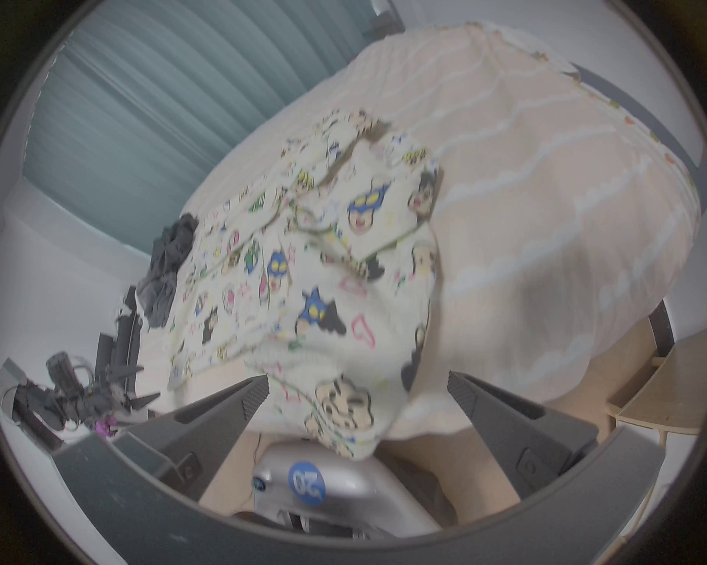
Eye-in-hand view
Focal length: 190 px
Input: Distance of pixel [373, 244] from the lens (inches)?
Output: 6.4
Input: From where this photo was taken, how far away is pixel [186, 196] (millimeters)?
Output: 1365
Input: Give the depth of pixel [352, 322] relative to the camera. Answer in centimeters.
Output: 13.7
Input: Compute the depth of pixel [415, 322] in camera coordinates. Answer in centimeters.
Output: 12.0
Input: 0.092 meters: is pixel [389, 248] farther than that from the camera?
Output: Yes.
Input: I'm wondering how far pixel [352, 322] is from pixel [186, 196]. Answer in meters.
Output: 2.192
